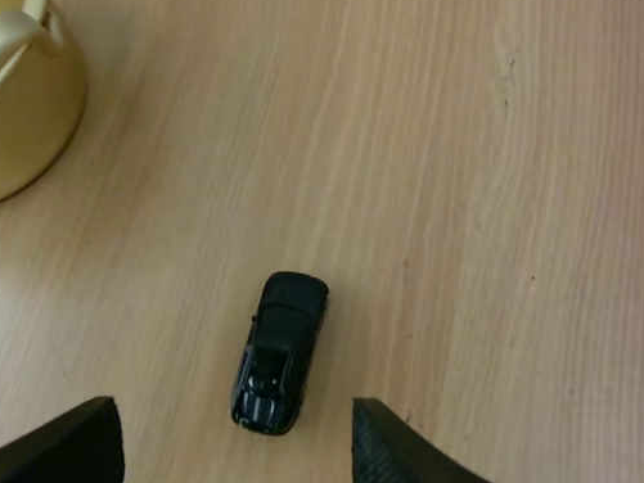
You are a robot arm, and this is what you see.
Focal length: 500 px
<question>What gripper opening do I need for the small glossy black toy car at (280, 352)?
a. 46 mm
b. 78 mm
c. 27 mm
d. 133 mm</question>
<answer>c</answer>
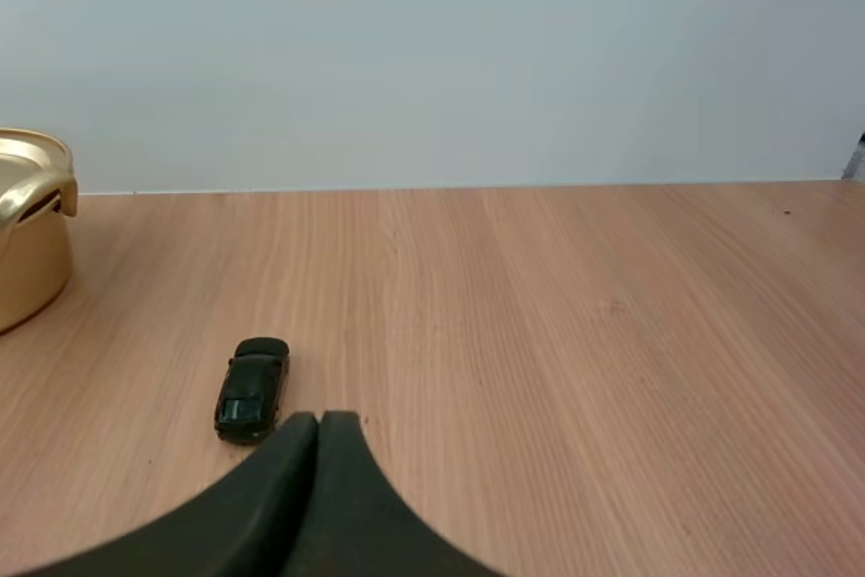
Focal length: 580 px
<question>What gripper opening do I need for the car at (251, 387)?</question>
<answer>27 mm.</answer>
